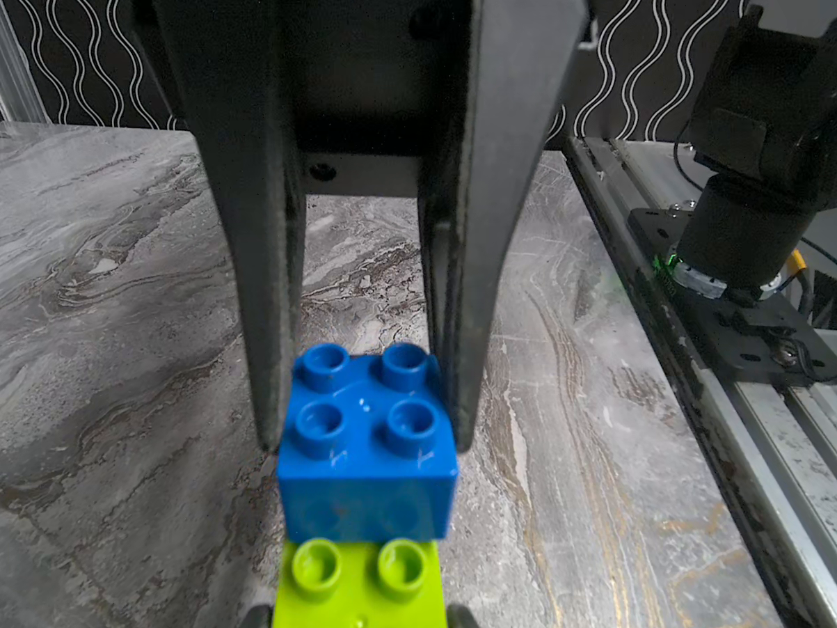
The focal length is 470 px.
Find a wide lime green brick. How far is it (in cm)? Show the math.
Position in the image: (362, 617)
Edges: (273, 620), (446, 622)
Size in the image = √((446 − 273)² + (622 − 620)²) = 173 px
Physical size ≈ 3.0 cm
Distance from the camera = focal length × physical size ÷ size in the image = 470 × 3.0 ÷ 173 = 8.2 cm
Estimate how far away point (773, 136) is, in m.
0.261
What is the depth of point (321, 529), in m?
0.092
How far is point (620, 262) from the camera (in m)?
0.387
